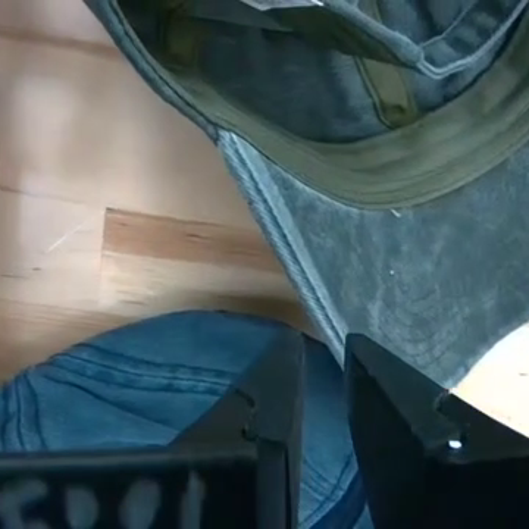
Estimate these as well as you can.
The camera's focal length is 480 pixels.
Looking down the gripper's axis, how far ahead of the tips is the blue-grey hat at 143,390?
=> 2.5 in forward.
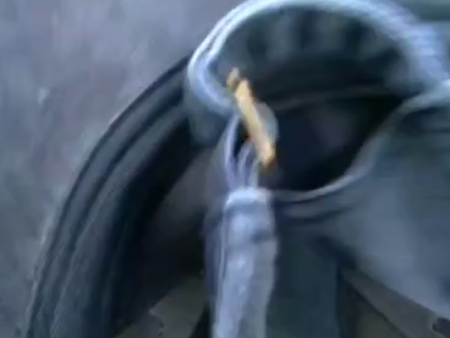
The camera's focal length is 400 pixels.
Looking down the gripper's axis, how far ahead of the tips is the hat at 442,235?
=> 1.1 in forward.
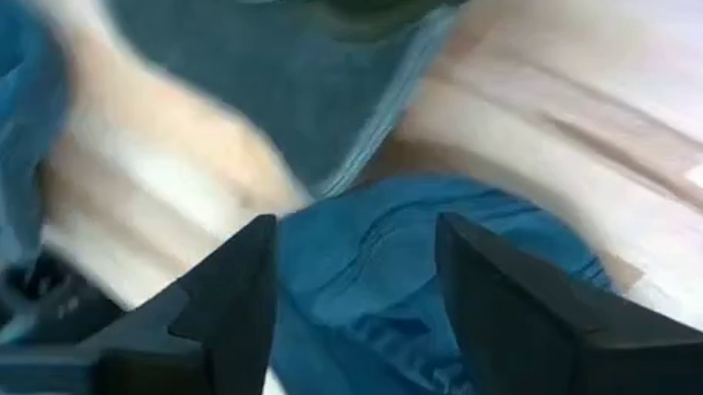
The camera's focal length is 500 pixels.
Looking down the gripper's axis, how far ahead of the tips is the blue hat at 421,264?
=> 4.0 in forward.
